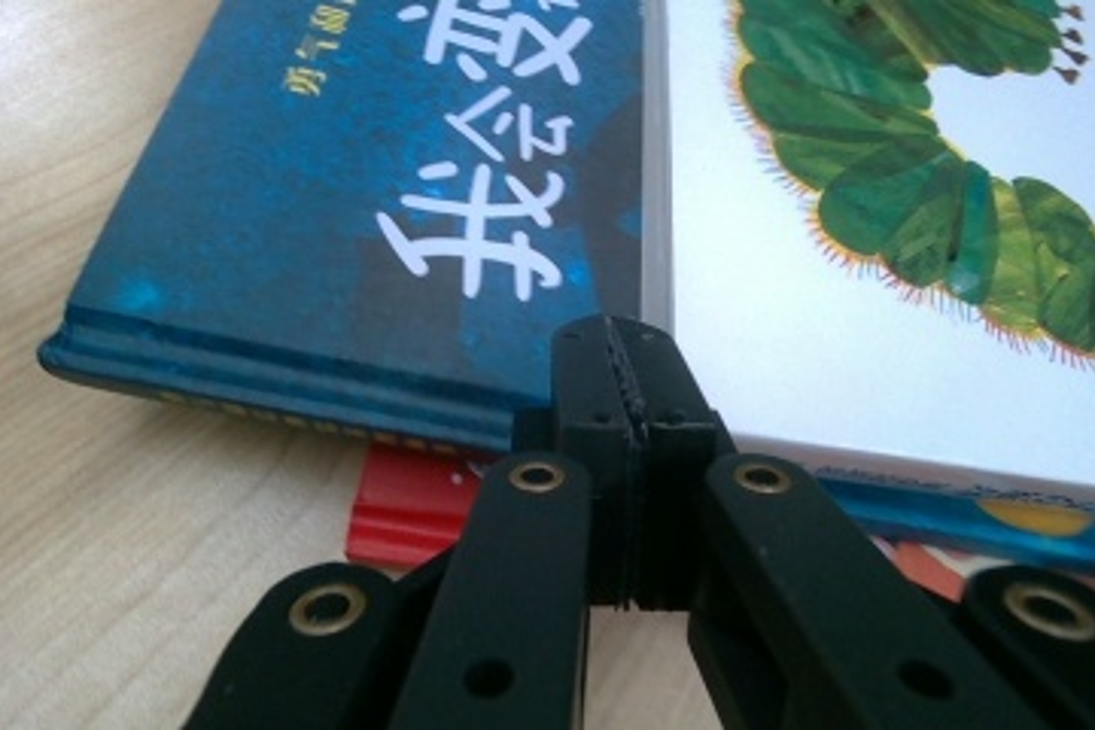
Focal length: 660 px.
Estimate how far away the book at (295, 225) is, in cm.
11.8
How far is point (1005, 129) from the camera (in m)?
0.140
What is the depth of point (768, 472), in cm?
7.3
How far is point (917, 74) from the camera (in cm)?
14.3
